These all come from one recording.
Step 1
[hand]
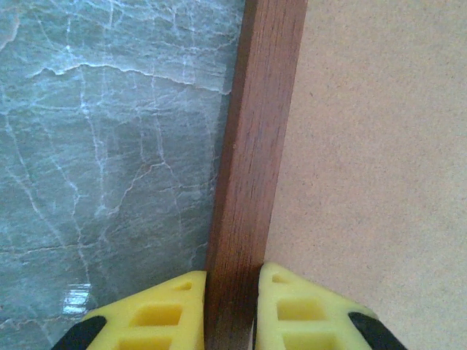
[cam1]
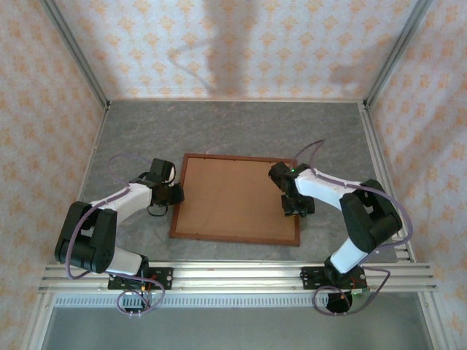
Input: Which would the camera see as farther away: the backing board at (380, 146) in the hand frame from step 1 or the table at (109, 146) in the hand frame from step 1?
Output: Farther: the backing board
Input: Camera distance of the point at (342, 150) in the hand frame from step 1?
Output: That's 104 mm.
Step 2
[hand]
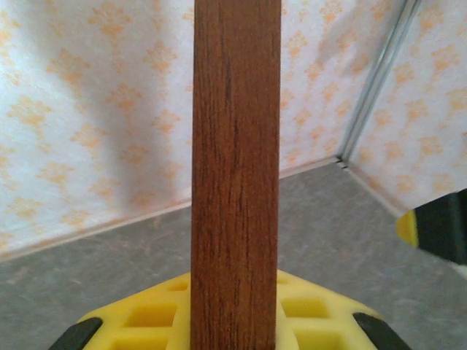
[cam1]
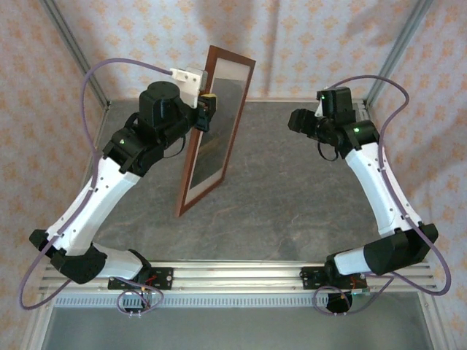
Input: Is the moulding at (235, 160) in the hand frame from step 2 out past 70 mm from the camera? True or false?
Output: false
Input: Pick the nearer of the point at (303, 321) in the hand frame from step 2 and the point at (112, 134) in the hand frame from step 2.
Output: The point at (303, 321) in the hand frame from step 2 is closest.
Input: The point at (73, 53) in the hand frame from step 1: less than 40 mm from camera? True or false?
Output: false
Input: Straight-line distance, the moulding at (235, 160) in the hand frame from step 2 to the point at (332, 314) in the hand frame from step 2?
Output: Roughly 40 mm in a straight line.
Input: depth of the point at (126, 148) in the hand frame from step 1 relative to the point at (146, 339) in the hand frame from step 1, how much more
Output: The gap is 29 mm.
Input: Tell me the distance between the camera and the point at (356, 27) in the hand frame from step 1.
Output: That's 101 mm.
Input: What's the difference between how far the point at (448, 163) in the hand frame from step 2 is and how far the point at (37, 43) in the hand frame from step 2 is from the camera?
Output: The point at (448, 163) in the hand frame from step 2 is 273 mm farther back.
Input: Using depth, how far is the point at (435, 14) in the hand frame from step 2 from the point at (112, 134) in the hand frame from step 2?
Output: Approximately 712 mm.
